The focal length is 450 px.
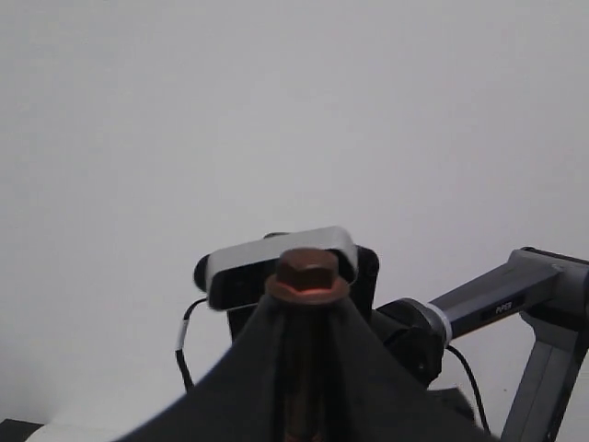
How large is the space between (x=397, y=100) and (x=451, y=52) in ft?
0.323

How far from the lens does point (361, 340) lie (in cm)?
9.2

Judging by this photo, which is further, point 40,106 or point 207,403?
point 40,106

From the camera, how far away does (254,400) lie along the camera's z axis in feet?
0.231

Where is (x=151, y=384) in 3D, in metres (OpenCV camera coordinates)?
(-0.239, 0.304, 0.761)

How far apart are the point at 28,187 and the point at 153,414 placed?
1.386ft

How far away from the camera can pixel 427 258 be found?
27.56 inches

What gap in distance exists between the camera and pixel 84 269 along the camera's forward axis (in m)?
0.726

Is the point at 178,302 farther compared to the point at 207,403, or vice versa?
the point at 178,302

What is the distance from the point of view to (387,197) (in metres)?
0.684

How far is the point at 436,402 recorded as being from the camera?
7.2 cm

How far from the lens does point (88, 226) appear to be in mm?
713

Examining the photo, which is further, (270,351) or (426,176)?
(426,176)

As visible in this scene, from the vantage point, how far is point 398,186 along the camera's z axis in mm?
680

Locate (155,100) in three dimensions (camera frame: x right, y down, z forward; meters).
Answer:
(-0.205, -0.148, 0.672)

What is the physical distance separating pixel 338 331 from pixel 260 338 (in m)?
0.017

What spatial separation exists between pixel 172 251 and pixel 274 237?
528 millimetres

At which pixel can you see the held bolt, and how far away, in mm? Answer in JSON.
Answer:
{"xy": [306, 277], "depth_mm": 104}
